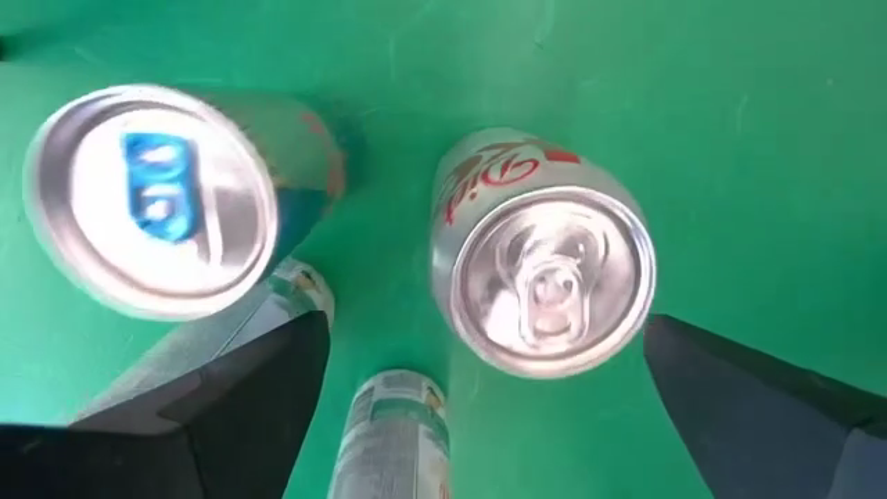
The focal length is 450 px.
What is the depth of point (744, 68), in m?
0.223
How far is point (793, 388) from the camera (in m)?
0.069
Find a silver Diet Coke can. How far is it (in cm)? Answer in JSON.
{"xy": [543, 258], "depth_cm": 14.0}
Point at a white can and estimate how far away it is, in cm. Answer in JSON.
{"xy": [392, 463], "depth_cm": 19.4}
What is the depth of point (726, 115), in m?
0.230
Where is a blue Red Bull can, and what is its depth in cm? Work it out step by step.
Pixel: (186, 182)
Edge pixels: (173, 319), (192, 94)
Size in the image = √((192 - 173)² + (319 - 94)²) = 226 px
True size ≈ 5.1 cm
Distance = focal length · true size / size in the image = 450 · 5.1 / 226 = 10.2 cm
